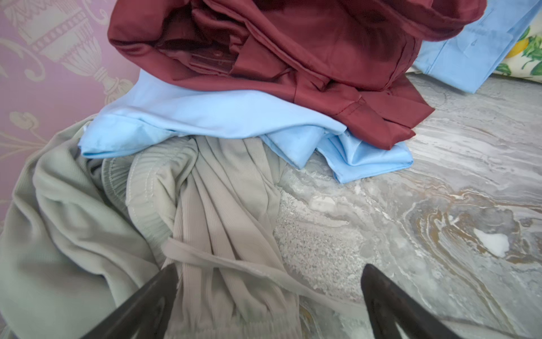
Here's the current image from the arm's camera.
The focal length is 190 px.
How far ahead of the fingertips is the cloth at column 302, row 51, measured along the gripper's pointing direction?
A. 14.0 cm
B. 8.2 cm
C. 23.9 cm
A.
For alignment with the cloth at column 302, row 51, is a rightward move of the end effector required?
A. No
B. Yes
B.
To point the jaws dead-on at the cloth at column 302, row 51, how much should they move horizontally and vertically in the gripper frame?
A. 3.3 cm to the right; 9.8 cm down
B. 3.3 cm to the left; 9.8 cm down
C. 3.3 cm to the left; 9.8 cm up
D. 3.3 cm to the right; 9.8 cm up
D.
